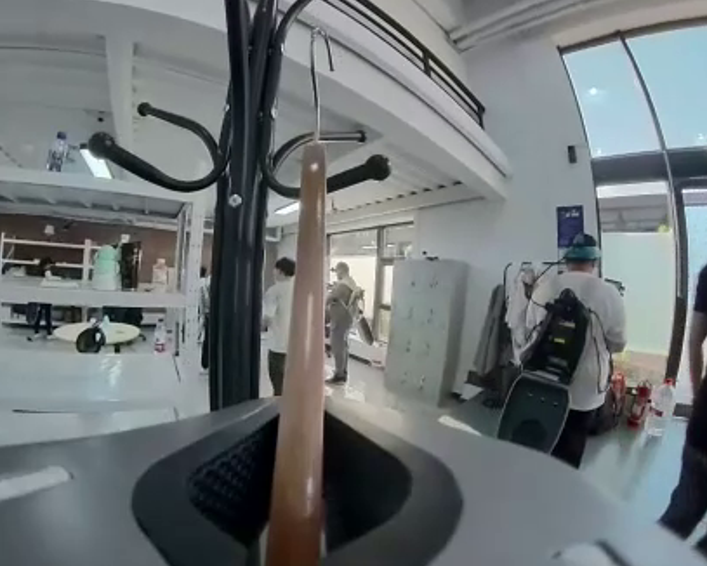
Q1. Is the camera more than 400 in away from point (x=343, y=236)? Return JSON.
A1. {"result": false}

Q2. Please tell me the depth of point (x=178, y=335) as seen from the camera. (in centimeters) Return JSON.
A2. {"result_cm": 127.2}

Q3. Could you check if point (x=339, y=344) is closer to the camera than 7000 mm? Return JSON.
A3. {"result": true}

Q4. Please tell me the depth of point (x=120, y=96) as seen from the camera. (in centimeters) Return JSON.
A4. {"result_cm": 103.6}

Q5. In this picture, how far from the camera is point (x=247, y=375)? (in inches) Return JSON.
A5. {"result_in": 9.4}

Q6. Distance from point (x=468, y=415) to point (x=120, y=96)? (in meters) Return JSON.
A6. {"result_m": 3.755}

